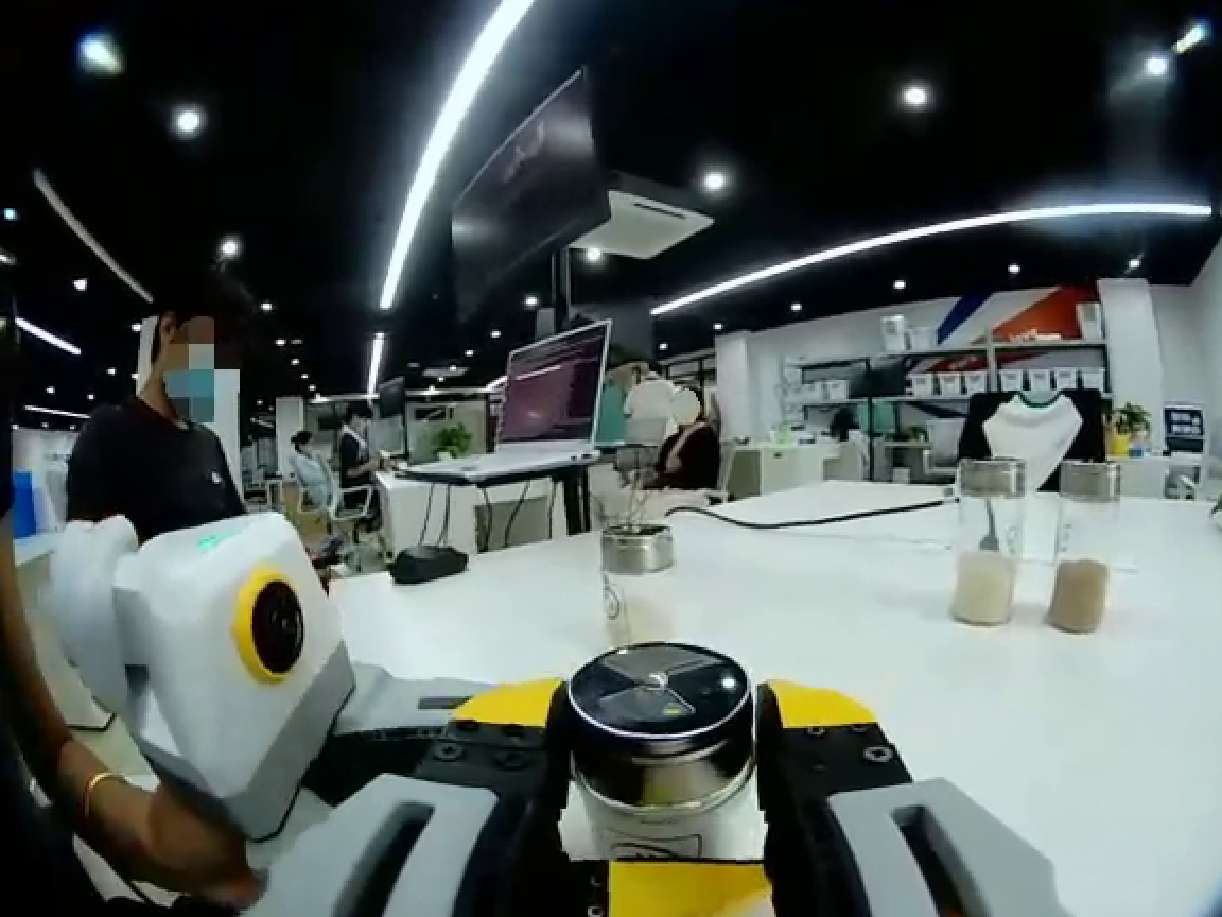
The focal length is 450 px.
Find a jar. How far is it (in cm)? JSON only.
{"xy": [637, 548], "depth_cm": 26.1}
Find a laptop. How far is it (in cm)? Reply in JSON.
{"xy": [552, 389], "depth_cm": 85.2}
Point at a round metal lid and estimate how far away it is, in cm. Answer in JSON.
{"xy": [648, 690], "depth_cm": 9.7}
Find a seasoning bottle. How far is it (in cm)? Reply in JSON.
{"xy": [991, 482], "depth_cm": 25.3}
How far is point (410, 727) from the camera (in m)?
0.106
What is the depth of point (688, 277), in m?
4.755
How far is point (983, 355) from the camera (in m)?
3.874
